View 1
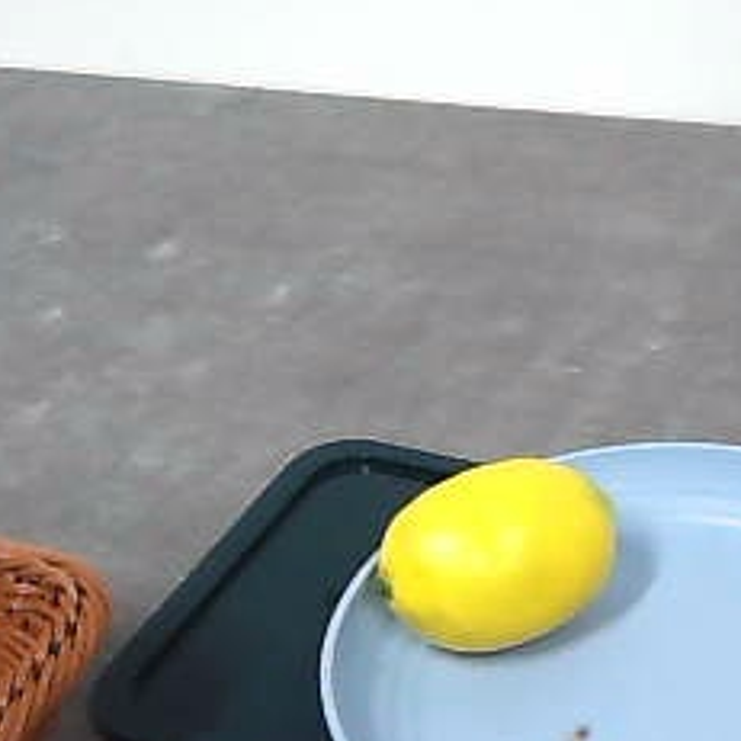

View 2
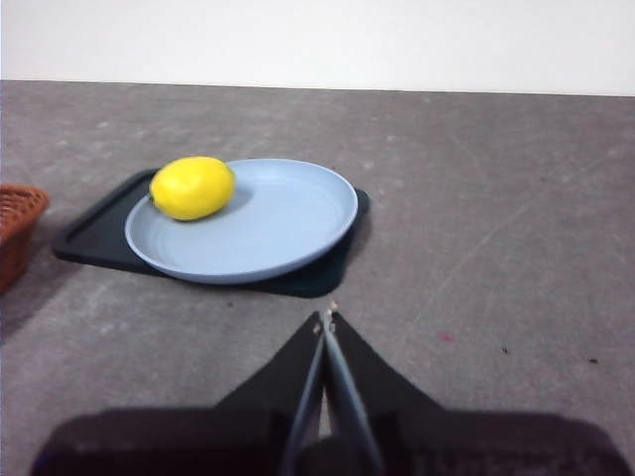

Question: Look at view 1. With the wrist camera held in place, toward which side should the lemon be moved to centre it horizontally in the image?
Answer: left

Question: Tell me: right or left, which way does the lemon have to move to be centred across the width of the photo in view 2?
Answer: right

